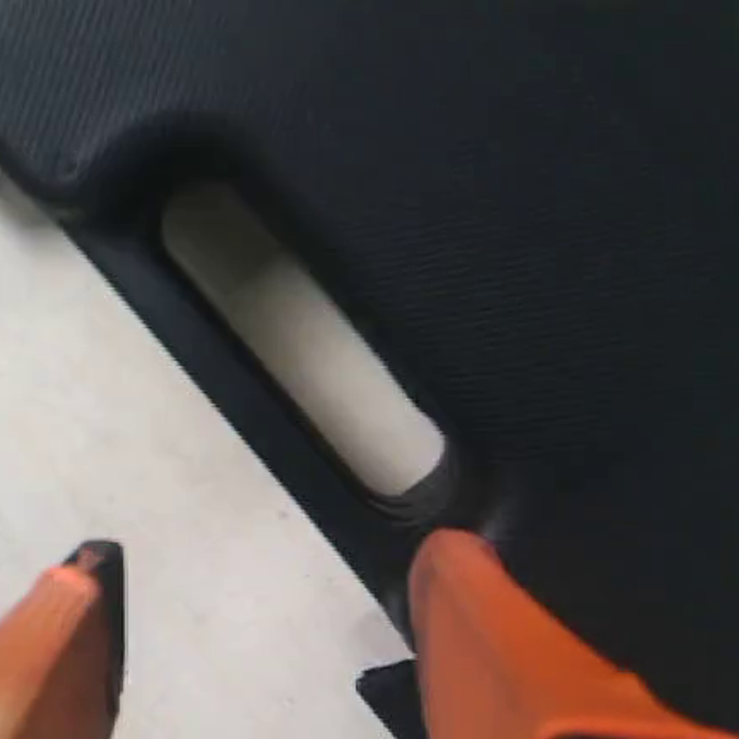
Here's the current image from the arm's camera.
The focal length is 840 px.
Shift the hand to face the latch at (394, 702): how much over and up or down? Move 29 millimetres right and 74 millimetres down.
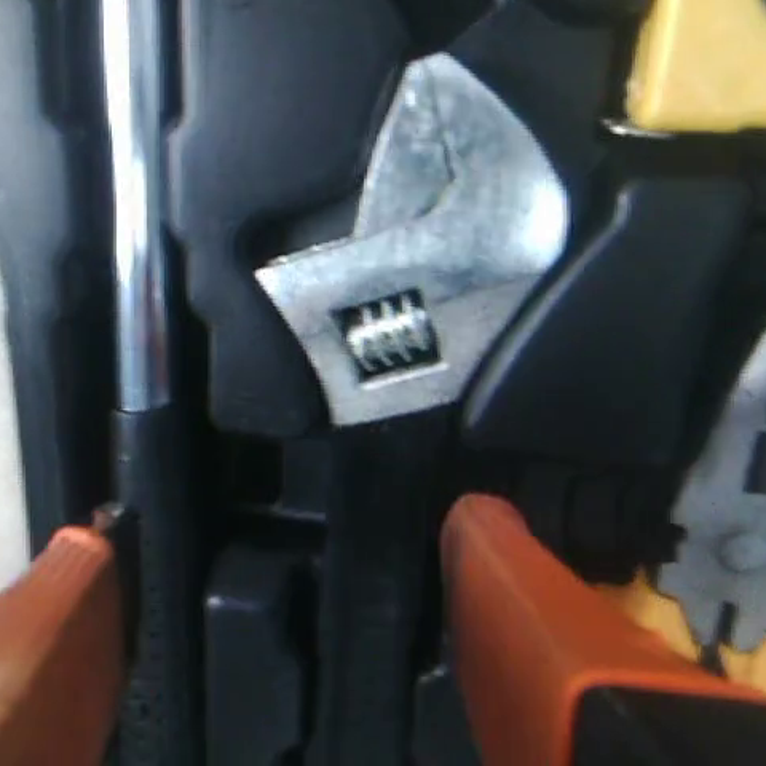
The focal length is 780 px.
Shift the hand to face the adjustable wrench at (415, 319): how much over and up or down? Move 19 millimetres right and 32 millimetres up.
